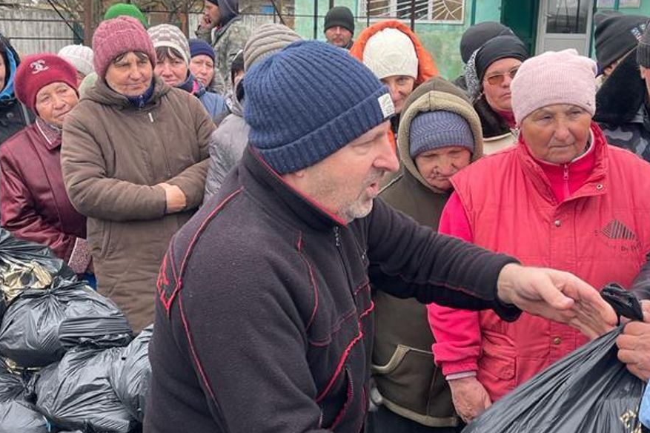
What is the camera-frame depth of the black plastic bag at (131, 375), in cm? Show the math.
Edges: (140, 332), (139, 424)
Real size across the view ≈ 27.5 cm
Apparent size = √((140 - 139)² + (424 - 332)²) = 92 px
Focal length ≈ 780 px
Distance = focal length · real size / apparent size = 780 · 27.5 / 92 = 233.2 cm
